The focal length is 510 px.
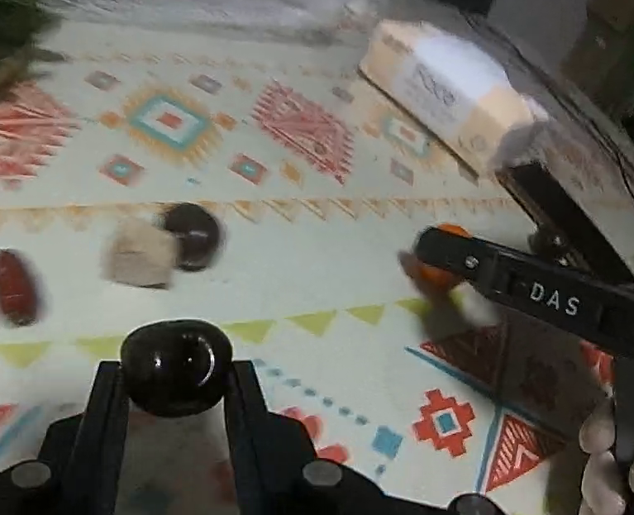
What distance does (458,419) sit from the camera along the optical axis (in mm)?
221

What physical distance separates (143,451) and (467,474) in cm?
13.7

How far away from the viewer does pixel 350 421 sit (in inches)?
7.79

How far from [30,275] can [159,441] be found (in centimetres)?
7.8

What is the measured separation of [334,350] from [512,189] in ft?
0.776

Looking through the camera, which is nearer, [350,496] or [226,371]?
[350,496]

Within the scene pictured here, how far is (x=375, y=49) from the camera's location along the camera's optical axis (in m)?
0.392

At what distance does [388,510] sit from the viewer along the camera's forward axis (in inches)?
2.96

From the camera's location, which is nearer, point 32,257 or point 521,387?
point 32,257

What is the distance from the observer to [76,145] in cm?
23.8

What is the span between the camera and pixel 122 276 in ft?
0.626

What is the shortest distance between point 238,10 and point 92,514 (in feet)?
1.299

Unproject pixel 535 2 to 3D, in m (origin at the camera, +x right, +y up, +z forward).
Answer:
(1.059, 1.092, 1.944)

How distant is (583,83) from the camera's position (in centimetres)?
229.6

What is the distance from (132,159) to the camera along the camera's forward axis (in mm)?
247

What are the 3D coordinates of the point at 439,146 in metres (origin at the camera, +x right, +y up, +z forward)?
(0.099, 0.084, 0.387)

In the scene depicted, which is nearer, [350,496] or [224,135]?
[350,496]

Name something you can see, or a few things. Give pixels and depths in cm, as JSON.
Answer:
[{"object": "beige cube", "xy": [141, 255], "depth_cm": 17.8}, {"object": "dark glossy round fruit", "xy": [176, 364], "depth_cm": 10.8}, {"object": "red date", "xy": [15, 286], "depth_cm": 15.7}]
